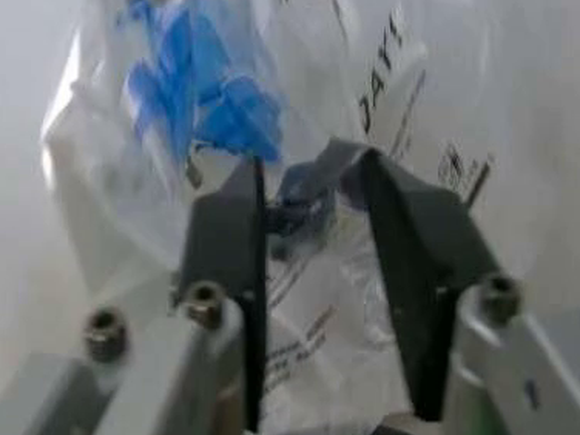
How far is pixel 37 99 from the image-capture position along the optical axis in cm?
49.7

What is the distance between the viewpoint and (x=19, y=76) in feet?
1.635

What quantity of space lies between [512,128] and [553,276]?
94mm

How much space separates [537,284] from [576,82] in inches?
4.75

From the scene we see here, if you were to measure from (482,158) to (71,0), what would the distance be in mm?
390

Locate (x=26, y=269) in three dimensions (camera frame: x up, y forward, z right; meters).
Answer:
(-0.043, 0.535, -0.290)

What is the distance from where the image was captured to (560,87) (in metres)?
0.381

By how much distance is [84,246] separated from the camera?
47.5 centimetres

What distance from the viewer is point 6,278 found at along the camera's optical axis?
54.5cm

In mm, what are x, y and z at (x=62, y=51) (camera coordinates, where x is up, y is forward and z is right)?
(124, 480, -228)

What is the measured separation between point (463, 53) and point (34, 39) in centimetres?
40.8

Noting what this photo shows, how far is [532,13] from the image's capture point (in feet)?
1.238

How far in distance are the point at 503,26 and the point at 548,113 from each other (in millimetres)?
60

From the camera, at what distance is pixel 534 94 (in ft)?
1.267

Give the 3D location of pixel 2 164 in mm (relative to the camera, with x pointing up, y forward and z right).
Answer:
(43, 521, -313)

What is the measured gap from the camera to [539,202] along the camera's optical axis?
0.398 m

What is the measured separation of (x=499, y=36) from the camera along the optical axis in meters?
0.385
